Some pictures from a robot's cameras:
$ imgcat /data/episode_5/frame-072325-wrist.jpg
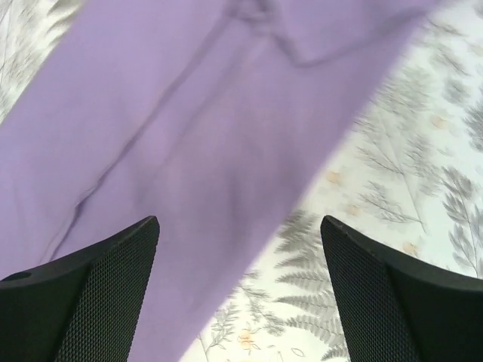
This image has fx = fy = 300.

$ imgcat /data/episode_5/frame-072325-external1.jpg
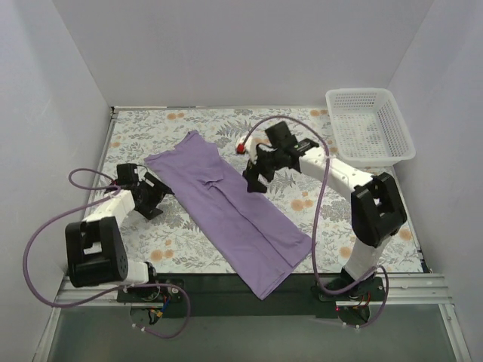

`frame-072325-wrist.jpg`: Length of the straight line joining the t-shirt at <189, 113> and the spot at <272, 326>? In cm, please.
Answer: 19.9
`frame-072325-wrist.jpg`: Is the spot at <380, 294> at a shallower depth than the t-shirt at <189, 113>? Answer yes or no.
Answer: Yes.
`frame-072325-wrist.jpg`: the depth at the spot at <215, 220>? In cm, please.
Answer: 25.7
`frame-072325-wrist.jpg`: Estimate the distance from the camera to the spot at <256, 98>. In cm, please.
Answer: 24.9
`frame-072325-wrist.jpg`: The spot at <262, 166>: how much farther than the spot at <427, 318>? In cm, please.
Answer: 18.9
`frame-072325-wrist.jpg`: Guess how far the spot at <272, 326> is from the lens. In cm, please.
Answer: 25.9
